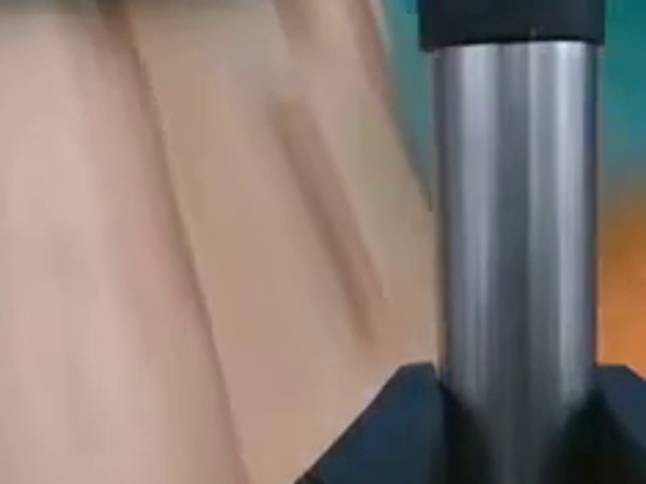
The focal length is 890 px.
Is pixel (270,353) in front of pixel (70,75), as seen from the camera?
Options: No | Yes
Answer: Yes
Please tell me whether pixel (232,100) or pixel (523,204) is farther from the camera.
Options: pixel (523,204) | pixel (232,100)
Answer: pixel (232,100)
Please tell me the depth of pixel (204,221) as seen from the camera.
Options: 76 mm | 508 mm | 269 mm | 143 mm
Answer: 508 mm
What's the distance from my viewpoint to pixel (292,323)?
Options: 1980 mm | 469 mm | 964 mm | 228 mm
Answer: 469 mm
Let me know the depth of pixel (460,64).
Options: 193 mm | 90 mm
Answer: 90 mm
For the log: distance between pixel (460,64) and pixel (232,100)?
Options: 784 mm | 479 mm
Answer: 479 mm
